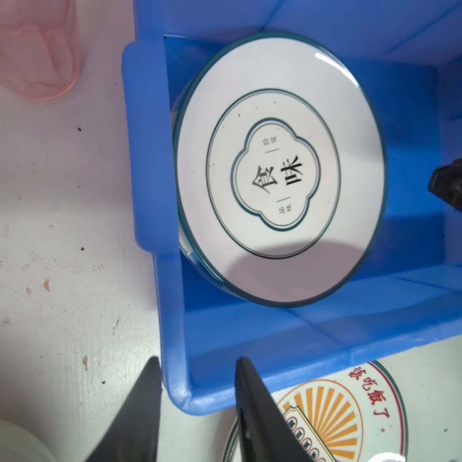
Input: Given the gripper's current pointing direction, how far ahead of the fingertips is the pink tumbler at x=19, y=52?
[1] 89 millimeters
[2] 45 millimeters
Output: 1
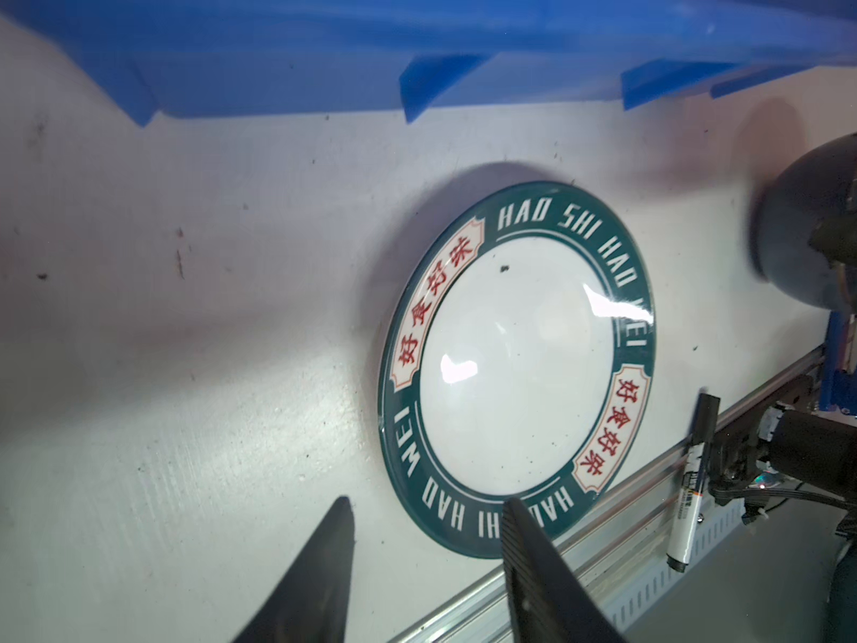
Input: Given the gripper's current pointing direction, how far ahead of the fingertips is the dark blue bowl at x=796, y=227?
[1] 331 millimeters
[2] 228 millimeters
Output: 2
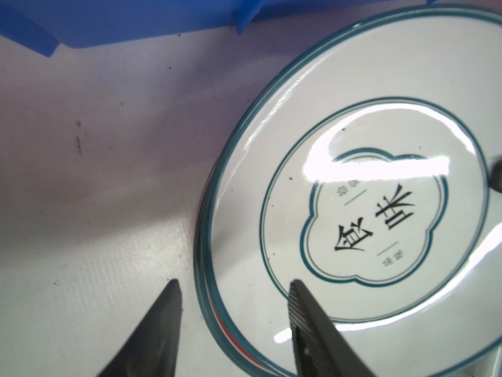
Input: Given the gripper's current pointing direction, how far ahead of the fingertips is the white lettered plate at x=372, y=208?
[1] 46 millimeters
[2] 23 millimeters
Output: 1
